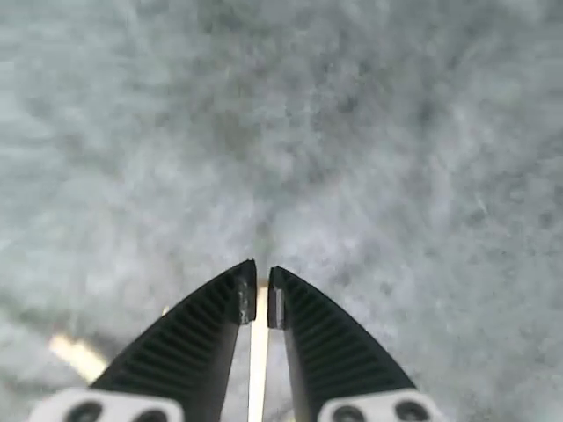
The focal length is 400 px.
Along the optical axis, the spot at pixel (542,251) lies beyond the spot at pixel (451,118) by 2.5 cm.
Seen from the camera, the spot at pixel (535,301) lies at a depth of 16.3 cm.
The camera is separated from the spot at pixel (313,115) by 12.6 cm.
